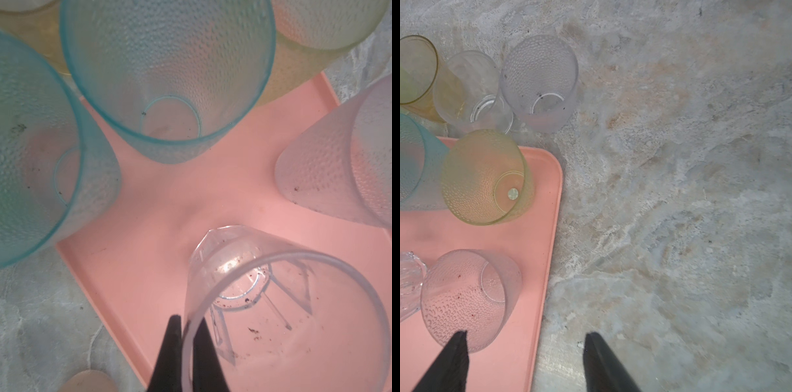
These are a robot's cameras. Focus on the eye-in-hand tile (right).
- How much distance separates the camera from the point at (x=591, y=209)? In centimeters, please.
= 29.9
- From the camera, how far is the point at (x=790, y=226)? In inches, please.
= 11.9
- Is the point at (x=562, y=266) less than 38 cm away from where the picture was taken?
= Yes.
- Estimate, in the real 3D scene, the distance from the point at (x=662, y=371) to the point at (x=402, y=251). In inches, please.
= 12.8
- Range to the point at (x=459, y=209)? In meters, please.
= 0.202
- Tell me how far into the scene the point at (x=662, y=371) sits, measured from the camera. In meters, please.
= 0.282
